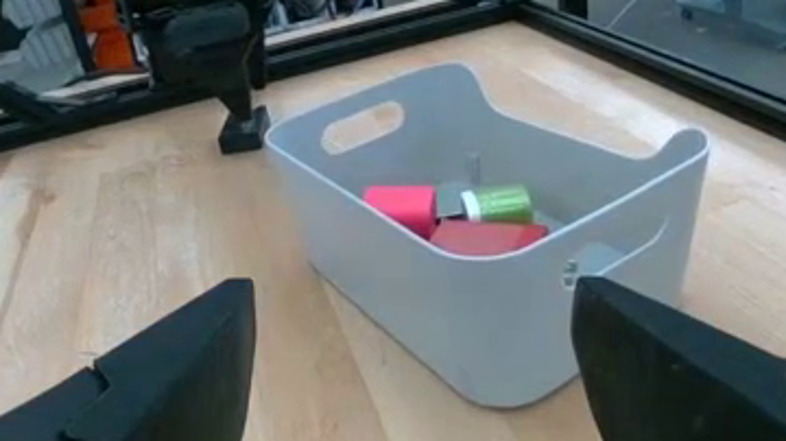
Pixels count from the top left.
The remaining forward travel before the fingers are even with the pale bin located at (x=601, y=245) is 14.8 centimeters.
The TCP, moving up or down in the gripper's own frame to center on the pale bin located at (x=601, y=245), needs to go 5.9 centimeters down.
